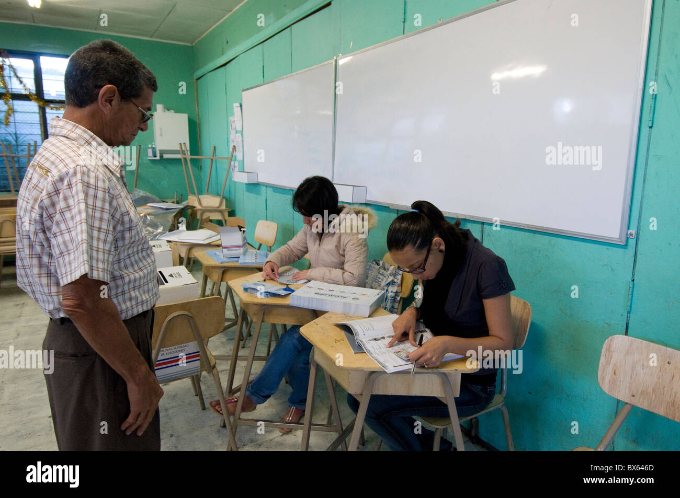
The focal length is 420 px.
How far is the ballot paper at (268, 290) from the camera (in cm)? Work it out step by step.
Opposite edges: (242, 286), (295, 290)
Real size ≈ 26.1 cm
Size in pixels = √((295 − 242)² + (290 − 286)²) = 53 px
Distance = focal length × real size ÷ size in pixels = 420 × 26.1 ÷ 53 = 206.8 cm
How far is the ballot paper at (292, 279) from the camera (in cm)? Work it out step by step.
Opposite edges: (277, 278), (305, 275)
Real size ≈ 15.6 cm
Size in pixels = √((305 − 277)² + (278 − 275)²) = 28 px
Distance = focal length × real size ÷ size in pixels = 420 × 15.6 ÷ 28 = 234.0 cm
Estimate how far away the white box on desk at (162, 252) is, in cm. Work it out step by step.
Opposite edges: (158, 240), (166, 267)
Real size ≈ 19.2 cm
Size in pixels = √((166 − 158)² + (267 − 240)²) = 28 px
Distance = focal length × real size ÷ size in pixels = 420 × 19.2 ÷ 28 = 288.0 cm
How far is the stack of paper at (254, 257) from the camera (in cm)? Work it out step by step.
Opposite edges: (239, 257), (267, 258)
Real size ≈ 18.4 cm
Size in pixels = √((267 − 239)² + (258 − 257)²) = 28 px
Distance = focal length × real size ÷ size in pixels = 420 × 18.4 ÷ 28 = 276.0 cm
